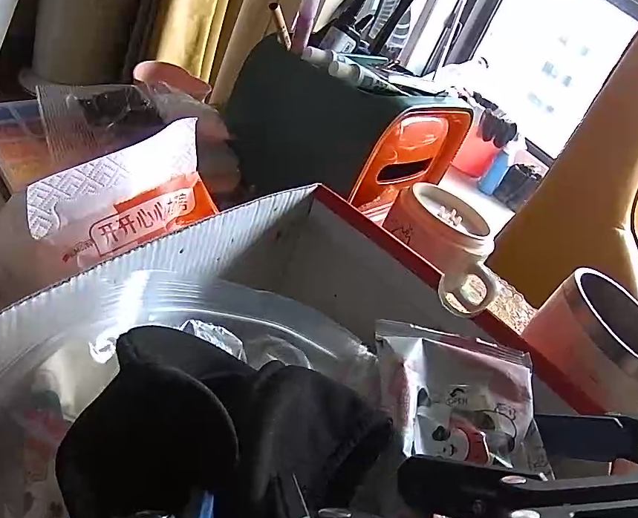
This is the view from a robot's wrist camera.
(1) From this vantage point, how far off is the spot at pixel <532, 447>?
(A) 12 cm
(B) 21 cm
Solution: B
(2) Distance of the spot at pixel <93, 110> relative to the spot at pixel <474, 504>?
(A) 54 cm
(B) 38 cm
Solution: B
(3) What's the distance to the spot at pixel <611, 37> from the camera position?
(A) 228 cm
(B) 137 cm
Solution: A
